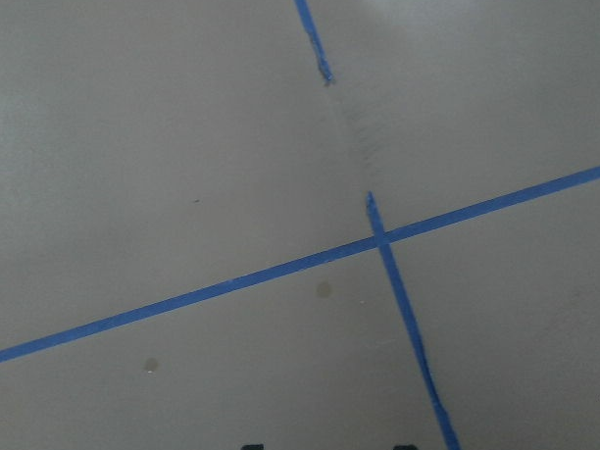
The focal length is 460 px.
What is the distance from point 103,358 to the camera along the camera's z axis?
397 millimetres

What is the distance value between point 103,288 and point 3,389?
12.6 cm

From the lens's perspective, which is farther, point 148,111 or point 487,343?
point 148,111

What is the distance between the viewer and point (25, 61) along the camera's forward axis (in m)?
0.44

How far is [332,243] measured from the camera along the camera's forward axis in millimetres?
392

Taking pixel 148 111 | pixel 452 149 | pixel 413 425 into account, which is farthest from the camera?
pixel 148 111

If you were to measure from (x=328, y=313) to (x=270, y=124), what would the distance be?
0.17 metres

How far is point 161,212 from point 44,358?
0.17m

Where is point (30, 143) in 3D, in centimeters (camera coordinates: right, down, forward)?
(-25.4, -7.7, 42.8)

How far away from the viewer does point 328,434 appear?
373mm

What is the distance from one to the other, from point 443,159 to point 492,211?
0.196ft

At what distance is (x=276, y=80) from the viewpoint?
16.35 inches

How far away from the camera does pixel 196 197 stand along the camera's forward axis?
0.41m

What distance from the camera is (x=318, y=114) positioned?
1.338 ft

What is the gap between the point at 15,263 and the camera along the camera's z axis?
1.360ft

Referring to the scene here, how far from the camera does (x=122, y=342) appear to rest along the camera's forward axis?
39.7cm

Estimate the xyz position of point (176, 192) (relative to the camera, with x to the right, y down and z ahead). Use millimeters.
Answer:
(-111, -29, 410)

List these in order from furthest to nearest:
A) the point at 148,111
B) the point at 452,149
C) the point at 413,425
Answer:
the point at 148,111, the point at 452,149, the point at 413,425

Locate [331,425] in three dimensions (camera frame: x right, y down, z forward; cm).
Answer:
(2.6, 16.4, 37.4)

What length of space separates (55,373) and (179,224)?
170mm

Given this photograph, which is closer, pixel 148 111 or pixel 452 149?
pixel 452 149

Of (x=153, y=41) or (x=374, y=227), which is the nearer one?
(x=374, y=227)

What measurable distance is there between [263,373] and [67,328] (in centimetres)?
17.9
